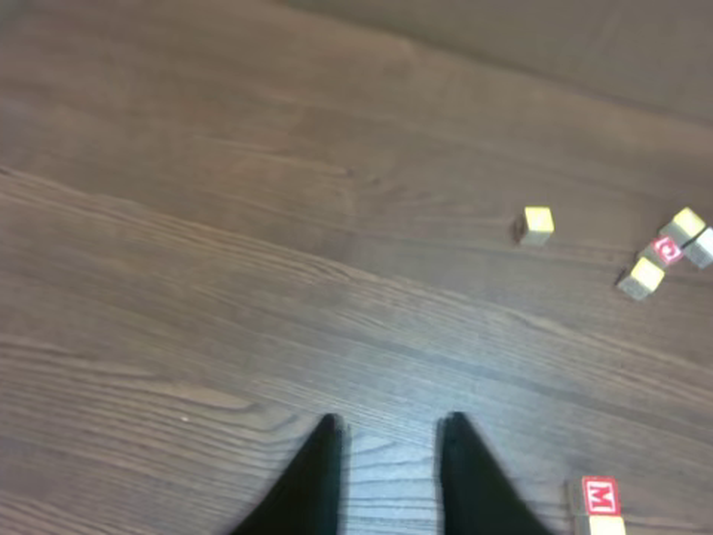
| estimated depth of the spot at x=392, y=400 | 45.4 cm |
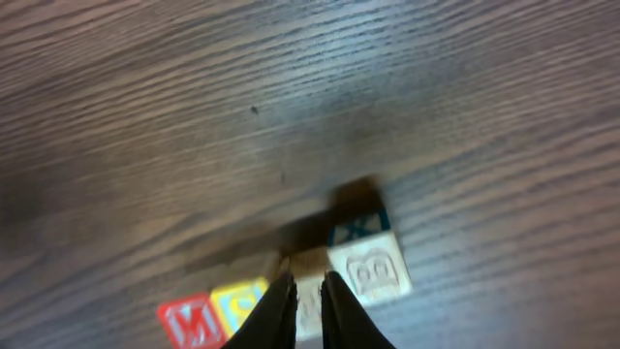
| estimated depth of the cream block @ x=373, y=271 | 13.3 cm |
